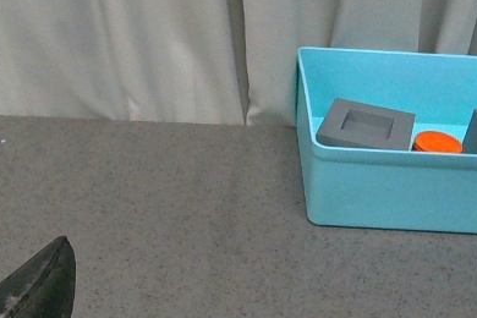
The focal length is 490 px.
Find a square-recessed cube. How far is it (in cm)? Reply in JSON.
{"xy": [352, 124], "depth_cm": 52.9}
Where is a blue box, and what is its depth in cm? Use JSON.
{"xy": [385, 188], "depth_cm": 46.6}
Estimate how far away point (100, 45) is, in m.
0.62
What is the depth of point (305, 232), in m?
0.50
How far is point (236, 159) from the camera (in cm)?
60.4
